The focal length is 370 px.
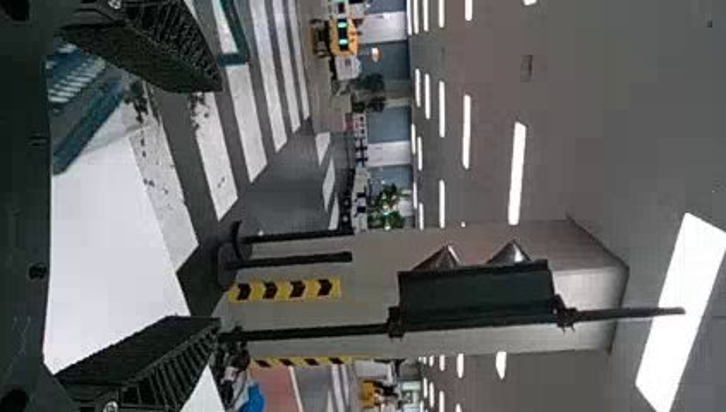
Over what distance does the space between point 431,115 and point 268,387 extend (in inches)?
297.37

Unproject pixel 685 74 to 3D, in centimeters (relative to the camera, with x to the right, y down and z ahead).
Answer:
(163.8, -66.8, 187.4)

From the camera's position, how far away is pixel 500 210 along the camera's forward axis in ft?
16.117

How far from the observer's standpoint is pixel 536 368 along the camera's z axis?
4073 mm

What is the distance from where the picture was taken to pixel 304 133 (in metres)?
5.579

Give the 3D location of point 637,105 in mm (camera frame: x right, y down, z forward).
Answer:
(1661, -609, 2230)

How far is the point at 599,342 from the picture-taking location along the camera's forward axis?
2.658 metres

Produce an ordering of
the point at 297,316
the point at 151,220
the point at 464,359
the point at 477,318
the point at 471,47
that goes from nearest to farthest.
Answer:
1. the point at 151,220
2. the point at 477,318
3. the point at 297,316
4. the point at 471,47
5. the point at 464,359

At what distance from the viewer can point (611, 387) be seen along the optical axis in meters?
2.726

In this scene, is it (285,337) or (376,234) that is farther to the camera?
(376,234)

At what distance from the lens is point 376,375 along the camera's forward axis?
8815 millimetres

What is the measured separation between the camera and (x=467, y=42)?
5919mm

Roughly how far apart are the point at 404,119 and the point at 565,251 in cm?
1217.0

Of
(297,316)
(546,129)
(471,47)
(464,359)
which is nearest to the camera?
(297,316)

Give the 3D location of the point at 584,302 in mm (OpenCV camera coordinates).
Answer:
(1502, 659, 2513)

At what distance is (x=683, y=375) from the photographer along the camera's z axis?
1.986 m

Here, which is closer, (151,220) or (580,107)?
(151,220)

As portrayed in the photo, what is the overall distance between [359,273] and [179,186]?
1.301 meters

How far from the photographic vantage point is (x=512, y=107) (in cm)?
421.5

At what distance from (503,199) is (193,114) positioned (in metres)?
3.790

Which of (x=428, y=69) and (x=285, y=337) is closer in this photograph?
(x=285, y=337)

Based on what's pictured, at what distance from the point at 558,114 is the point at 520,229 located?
106.3 cm

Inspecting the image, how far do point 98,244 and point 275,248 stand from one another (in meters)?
2.712
